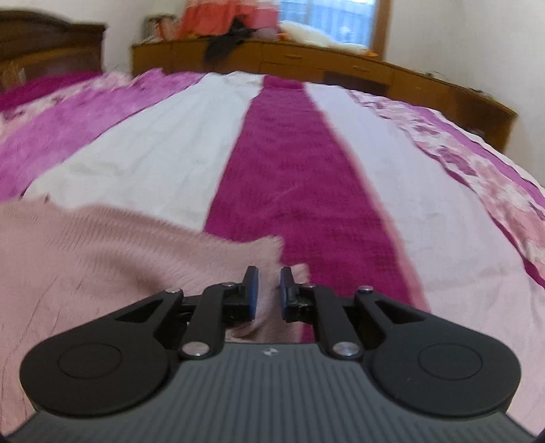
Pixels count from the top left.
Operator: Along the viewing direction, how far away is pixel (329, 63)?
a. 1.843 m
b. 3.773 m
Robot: a
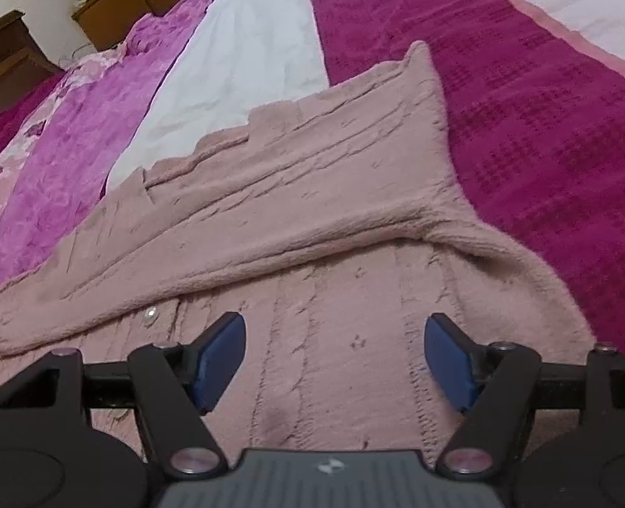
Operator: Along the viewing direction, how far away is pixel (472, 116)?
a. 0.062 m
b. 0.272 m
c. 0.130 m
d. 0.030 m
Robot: b
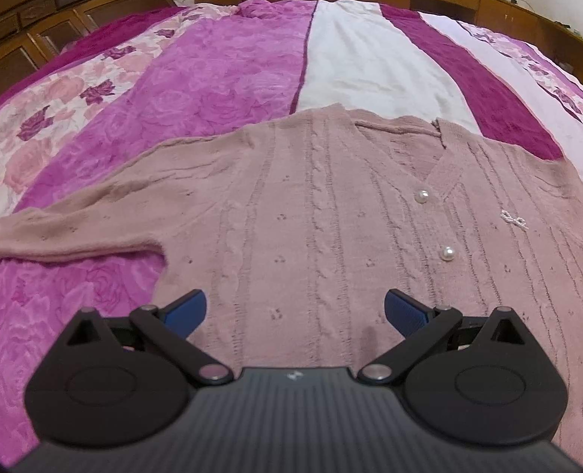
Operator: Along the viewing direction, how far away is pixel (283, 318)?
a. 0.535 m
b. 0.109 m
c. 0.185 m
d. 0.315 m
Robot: c
